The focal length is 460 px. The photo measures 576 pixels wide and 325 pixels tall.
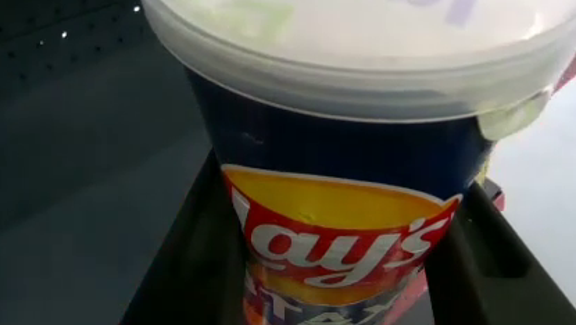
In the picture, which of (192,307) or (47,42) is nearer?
(192,307)

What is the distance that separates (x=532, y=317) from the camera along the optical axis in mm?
71

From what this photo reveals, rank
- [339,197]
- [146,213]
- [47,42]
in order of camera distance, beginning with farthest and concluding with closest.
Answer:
1. [47,42]
2. [146,213]
3. [339,197]

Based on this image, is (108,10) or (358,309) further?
(108,10)

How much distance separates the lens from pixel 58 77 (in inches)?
17.41

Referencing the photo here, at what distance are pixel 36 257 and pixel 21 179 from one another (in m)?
0.08

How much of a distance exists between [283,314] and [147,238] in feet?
0.76

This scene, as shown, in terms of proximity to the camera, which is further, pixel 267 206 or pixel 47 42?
pixel 47 42

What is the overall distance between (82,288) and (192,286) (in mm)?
251

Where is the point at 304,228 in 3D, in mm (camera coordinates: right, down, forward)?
(3, 11, 77)

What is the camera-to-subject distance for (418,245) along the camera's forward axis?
0.278ft

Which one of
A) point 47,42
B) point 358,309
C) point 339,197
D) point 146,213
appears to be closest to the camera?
point 339,197

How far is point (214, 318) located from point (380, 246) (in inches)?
1.23

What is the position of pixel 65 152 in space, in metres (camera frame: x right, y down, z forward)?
(-0.182, -0.008, 0.372)

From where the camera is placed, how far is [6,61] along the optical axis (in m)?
0.41

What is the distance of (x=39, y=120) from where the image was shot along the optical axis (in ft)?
1.31

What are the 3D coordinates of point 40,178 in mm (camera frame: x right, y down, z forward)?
(-192, 13, 353)

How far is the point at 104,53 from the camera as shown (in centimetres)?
46.3

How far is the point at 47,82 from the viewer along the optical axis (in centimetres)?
43.7

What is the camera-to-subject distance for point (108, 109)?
0.41m

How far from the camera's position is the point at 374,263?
0.278ft
